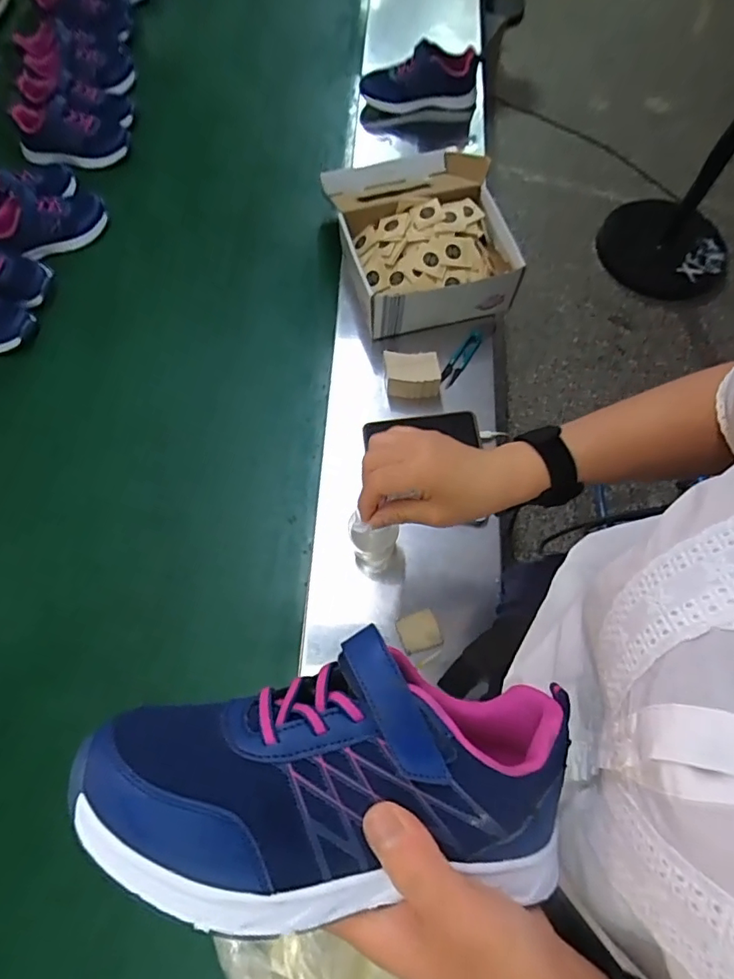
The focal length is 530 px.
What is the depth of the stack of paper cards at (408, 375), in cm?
73.5
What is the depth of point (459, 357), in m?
0.768
